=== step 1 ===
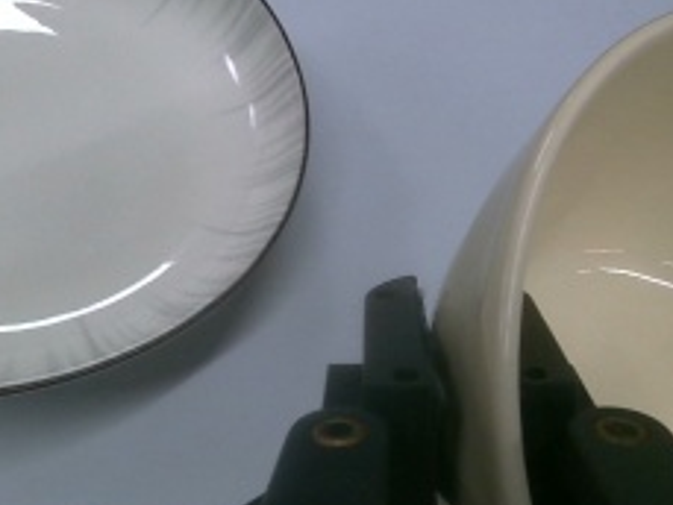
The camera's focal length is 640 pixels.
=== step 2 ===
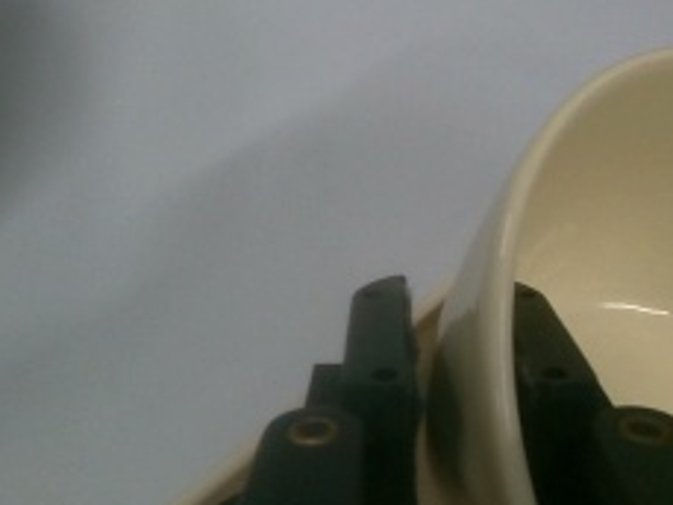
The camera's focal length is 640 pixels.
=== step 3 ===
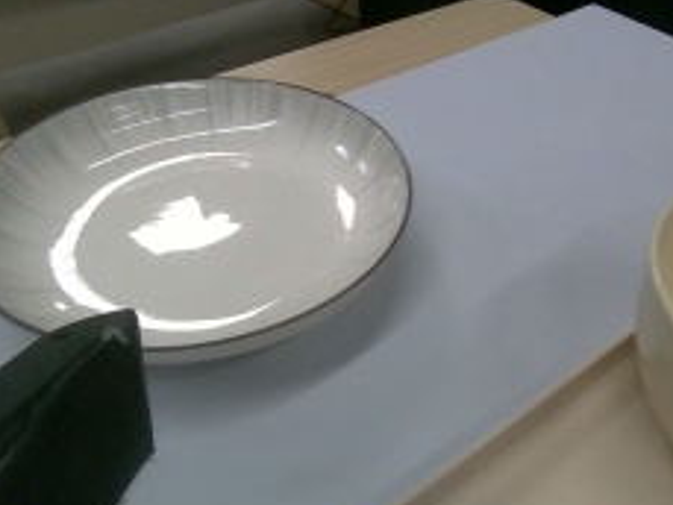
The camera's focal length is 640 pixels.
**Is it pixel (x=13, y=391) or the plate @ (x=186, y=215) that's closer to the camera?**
Pixel (x=13, y=391) is closer.

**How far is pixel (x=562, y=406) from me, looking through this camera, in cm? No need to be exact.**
21cm, roughly.

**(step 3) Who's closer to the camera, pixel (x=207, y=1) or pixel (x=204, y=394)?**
Closer: pixel (x=204, y=394)

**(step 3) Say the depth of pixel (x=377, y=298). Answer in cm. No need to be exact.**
Approximately 26cm.

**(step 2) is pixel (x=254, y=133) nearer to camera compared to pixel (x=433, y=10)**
Yes

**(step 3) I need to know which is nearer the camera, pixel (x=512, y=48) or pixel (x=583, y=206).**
I'd say pixel (x=583, y=206).

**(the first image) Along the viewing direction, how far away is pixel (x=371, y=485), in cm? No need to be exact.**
Approximately 6cm.

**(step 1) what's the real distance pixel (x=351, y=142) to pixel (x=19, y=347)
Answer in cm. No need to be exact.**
I get 13cm.

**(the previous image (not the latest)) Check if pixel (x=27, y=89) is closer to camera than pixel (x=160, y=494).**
No

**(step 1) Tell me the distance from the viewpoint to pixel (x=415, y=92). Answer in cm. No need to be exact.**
Approximately 27cm.

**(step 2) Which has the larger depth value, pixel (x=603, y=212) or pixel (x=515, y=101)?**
Pixel (x=515, y=101) sits farther back.

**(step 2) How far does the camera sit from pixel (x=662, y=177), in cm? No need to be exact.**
Somewhere near 11cm.

